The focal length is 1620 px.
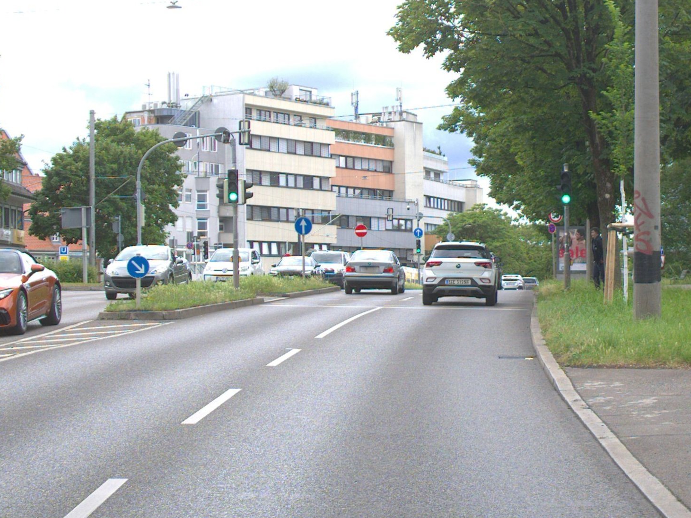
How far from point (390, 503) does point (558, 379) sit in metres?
8.86

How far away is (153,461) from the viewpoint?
35.8 feet

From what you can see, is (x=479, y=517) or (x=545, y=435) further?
(x=545, y=435)

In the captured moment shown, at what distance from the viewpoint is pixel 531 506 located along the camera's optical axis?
933cm

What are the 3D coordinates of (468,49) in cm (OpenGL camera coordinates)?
(251, 424, -3298)

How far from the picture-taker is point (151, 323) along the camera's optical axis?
90.9 ft

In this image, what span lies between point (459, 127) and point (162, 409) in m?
32.1

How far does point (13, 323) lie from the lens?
2520 cm

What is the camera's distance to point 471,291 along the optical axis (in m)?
38.4

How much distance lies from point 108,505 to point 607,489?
10.1ft

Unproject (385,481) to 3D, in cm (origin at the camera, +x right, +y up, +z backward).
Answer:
(25, -139, -1018)

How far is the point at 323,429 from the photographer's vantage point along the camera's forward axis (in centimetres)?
1288

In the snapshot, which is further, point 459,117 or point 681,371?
point 459,117

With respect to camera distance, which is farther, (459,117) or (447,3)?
(459,117)

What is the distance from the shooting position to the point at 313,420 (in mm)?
13520

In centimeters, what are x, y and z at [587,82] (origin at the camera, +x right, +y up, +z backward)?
(552, 400, -3684)

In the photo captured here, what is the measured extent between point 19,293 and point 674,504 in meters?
17.5

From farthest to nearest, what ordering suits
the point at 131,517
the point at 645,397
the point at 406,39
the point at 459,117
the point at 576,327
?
the point at 459,117, the point at 406,39, the point at 576,327, the point at 645,397, the point at 131,517

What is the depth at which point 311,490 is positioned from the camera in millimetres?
9753

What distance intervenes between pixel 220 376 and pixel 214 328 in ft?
30.2

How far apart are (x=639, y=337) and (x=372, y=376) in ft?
11.5

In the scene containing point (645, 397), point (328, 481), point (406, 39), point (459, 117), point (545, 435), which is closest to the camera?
point (328, 481)

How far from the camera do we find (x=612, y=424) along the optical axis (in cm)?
1329
